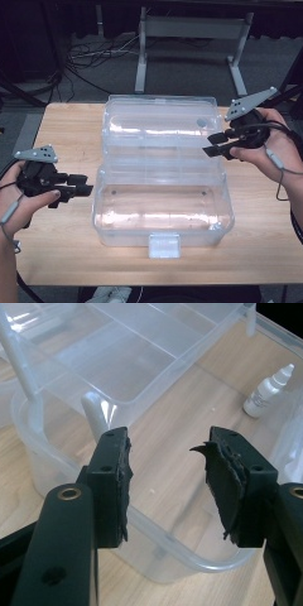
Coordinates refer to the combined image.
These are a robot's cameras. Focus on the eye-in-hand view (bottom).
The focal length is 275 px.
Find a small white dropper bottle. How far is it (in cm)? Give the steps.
Position in the image: (268, 391)
Opposite edges: (247, 413), (293, 367)
Span in pixels = sqrt((293 - 247)^2 + (413 - 367)^2) = 65 px
True span ≈ 8.2 cm
Depth = focal length * true span / span in pixels = 275 * 8.2 / 65 = 34.7 cm
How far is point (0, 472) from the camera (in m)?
0.26
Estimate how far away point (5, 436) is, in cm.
28.0
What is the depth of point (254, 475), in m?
0.08
